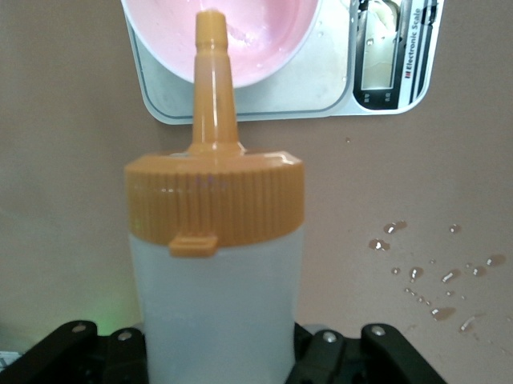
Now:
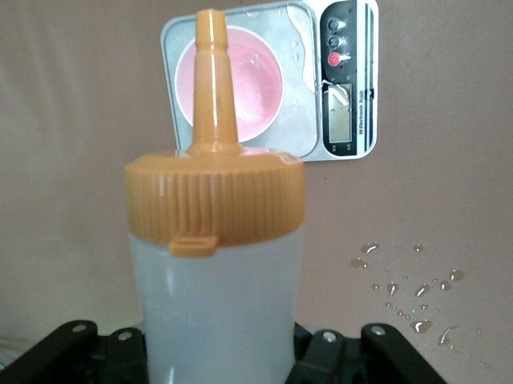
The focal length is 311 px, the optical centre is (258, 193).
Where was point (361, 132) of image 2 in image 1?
[408, 75]
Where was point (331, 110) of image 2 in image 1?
[369, 39]
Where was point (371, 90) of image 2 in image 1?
[433, 8]
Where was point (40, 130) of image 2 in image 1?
out of view
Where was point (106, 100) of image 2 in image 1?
[32, 16]
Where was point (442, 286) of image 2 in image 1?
[475, 272]
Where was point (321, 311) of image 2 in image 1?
[327, 296]
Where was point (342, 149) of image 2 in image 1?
[378, 99]
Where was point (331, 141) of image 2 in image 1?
[364, 87]
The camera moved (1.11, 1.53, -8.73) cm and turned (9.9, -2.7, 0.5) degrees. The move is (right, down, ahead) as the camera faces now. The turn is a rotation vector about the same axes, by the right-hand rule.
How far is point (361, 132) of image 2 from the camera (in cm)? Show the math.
Same point in image 1: (408, 75)
Lens distortion: small
Corrected for the turn = (408, 75) rotated by (-9.9, 2.7, -0.5) degrees = (418, 130)
Disparity in x = 418 - 361 = 57 px
Pixels from centre = 418 - 258 = 160 px
Depth = (focal length * move right - pixels from centre * move ahead) / disparity = (311 * 1.11 - 160 * (-8.73)) / 57 = (345.21 - (-1396.8)) / 57 = 1742.01 / 57 = 30.6 cm
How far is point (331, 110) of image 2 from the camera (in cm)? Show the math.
Same point in image 1: (369, 39)
Lens distortion: small
Corrected for the turn = (369, 39) rotated by (-9.9, 2.7, -0.5) degrees = (377, 98)
Disparity in x = 377 - 331 = 46 px
Pixels from centre = 377 - 258 = 119 px
Depth = (focal length * move right - pixels from centre * move ahead) / disparity = (311 * 1.11 - 119 * (-8.73)) / 46 = (345.21 - (-1038.87)) / 46 = 1384.08 / 46 = 30.1 cm
